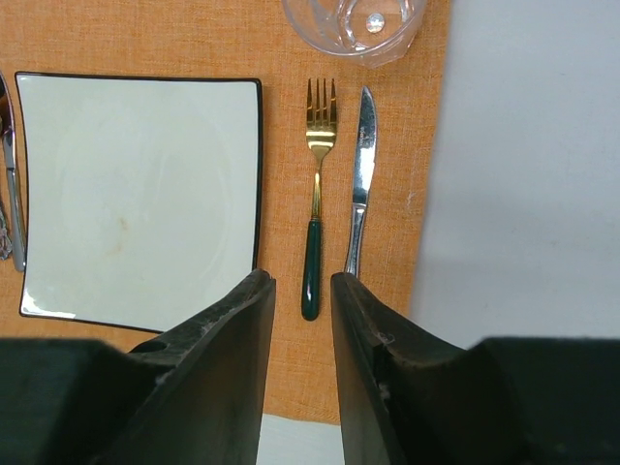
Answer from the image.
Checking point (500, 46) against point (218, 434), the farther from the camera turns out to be point (500, 46).
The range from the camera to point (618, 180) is 11 inches.
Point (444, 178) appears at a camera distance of 12 inches.
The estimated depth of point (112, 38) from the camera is 12 inches.
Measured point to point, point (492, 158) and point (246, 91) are 8 inches apart.
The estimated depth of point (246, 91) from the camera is 12 inches.
